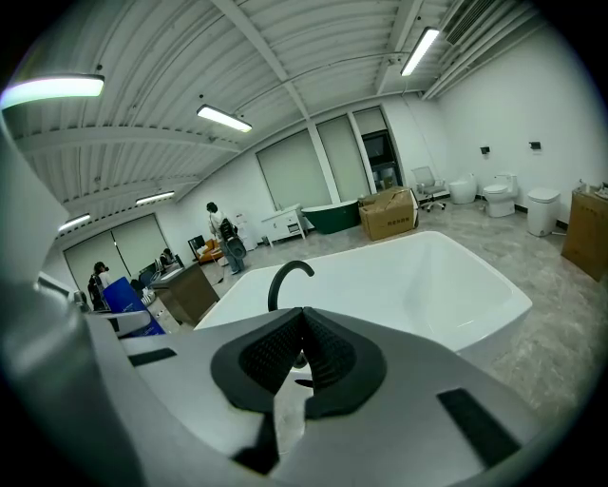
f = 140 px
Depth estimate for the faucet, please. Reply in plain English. Close to 0.32 m.
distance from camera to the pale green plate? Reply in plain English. I'd need a view that shows the pale green plate, and this one doesn't.
